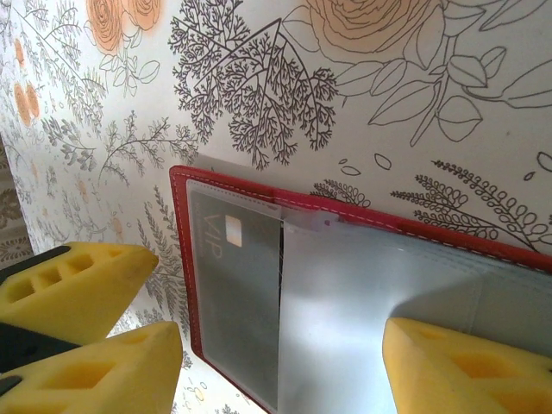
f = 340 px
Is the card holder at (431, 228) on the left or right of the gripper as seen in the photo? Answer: Right
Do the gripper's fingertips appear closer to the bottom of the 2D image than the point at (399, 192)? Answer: Yes
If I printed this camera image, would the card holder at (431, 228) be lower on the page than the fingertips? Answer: No
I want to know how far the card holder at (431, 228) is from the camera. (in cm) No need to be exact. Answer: 8 cm
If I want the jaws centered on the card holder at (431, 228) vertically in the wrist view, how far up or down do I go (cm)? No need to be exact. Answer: Up by 3 cm
